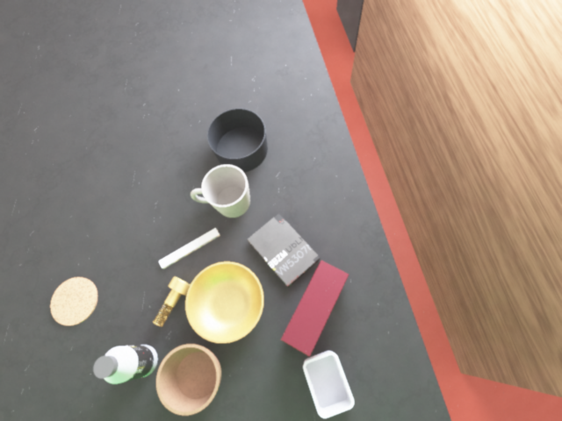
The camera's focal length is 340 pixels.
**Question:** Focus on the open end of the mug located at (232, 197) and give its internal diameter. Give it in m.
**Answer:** 0.080 m.

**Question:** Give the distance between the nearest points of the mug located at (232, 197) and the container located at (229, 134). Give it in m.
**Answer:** 0.023 m.

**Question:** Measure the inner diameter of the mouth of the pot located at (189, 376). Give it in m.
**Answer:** 0.092 m.

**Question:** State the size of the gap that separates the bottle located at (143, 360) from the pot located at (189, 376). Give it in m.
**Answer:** 0.028 m.

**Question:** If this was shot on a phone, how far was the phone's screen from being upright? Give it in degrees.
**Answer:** 69°.

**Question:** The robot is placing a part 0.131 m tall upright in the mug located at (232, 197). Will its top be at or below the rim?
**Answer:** No.

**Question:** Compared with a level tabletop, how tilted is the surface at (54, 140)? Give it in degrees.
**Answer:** 0°.

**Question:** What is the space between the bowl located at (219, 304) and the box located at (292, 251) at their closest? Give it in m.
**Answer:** 0.037 m.

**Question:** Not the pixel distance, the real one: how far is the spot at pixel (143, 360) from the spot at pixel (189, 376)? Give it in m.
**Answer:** 0.084 m.

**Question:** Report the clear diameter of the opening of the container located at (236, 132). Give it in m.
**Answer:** 0.116 m.

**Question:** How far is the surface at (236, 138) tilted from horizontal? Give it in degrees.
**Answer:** 0°.

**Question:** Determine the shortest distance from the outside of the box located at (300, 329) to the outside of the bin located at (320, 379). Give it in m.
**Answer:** 0.006 m.

